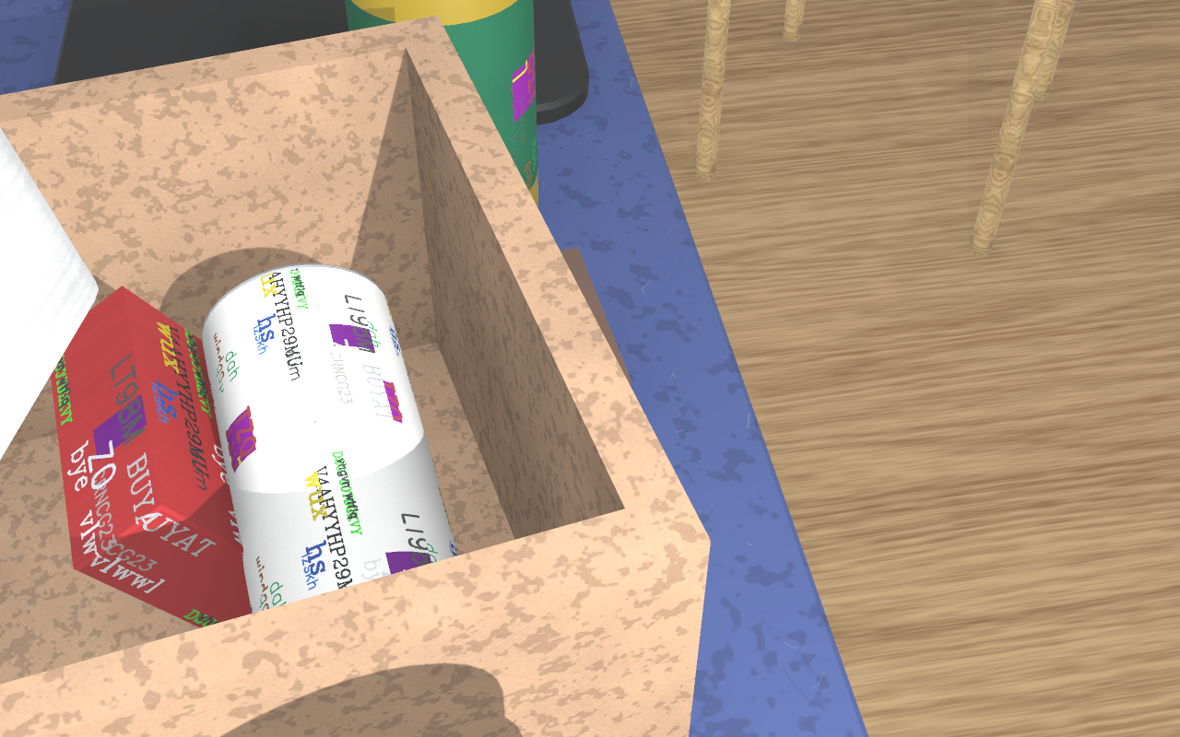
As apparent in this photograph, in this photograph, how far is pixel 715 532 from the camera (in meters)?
0.417

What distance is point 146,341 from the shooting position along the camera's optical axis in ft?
1.206

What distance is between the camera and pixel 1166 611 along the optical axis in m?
1.394

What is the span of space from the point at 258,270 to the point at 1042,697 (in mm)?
1106

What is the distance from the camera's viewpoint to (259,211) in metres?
0.407

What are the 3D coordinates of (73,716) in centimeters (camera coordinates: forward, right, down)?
(23.9, -9.0, 6.1)

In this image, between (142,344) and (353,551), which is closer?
(353,551)

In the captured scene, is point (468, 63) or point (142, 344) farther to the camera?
point (468, 63)

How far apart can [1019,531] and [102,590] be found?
122.7cm

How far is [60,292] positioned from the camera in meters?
0.306

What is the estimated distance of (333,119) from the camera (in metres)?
0.394

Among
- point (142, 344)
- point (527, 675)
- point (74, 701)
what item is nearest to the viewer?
point (74, 701)

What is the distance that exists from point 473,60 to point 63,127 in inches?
5.36

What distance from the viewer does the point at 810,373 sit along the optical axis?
5.330 feet

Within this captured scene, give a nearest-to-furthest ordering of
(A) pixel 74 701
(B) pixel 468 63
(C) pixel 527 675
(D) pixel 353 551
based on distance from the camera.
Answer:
1. (A) pixel 74 701
2. (C) pixel 527 675
3. (D) pixel 353 551
4. (B) pixel 468 63

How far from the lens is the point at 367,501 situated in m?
0.333

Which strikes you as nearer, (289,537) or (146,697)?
(146,697)

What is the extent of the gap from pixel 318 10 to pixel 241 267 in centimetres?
19.0

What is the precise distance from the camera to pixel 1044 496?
149.7 cm

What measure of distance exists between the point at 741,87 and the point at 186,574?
5.859 feet

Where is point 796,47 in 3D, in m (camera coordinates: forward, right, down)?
(2.109, 0.318, -0.493)

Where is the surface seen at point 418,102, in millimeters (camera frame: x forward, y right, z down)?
(388, -49, -75)

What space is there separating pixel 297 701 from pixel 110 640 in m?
0.154
